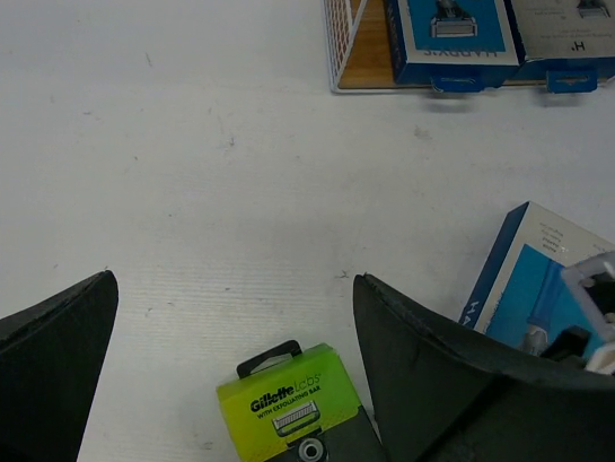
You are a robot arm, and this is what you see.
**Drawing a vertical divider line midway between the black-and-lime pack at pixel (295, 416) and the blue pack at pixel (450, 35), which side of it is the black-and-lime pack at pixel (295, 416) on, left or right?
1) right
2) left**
2)

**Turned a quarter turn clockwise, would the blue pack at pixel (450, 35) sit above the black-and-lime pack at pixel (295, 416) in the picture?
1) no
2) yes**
1)

